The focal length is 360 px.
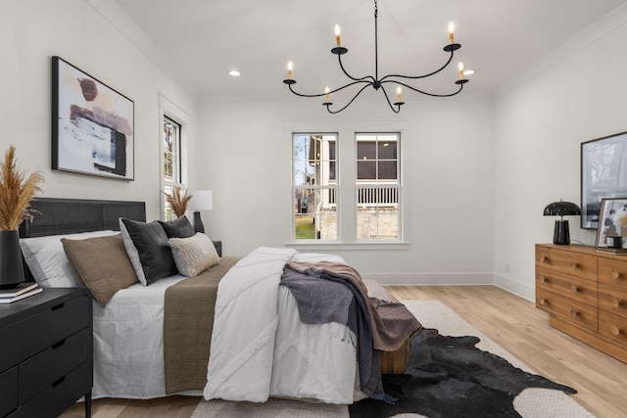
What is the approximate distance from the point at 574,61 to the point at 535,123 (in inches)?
31.8

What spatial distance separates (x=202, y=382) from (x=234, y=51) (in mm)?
3204

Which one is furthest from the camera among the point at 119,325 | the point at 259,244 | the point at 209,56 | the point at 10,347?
the point at 259,244

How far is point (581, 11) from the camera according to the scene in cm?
303

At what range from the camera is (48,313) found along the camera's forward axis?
154 cm

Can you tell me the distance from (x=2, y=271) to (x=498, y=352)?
3.14 meters

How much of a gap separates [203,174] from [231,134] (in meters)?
0.72

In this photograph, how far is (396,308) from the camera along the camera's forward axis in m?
2.45

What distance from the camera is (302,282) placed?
7.04ft

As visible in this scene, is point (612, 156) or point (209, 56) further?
point (209, 56)

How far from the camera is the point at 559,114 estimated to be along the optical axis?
3803mm

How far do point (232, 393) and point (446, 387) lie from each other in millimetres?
1310

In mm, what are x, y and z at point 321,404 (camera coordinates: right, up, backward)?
(49, -1142, -2070)

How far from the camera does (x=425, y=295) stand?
182 inches

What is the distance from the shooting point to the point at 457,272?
5.23m

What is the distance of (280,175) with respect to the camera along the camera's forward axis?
17.1 feet

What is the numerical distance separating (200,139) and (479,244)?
4385mm

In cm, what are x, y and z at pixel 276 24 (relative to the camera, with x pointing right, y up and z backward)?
(-33, 167, -322)

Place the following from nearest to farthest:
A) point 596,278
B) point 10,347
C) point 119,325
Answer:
point 10,347 < point 119,325 < point 596,278

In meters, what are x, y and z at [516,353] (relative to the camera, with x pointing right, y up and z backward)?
(1.59, -1.13, -2.78)

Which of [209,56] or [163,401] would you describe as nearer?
[163,401]

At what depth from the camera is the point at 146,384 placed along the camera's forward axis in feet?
6.75

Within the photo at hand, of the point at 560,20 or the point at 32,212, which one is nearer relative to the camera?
the point at 32,212
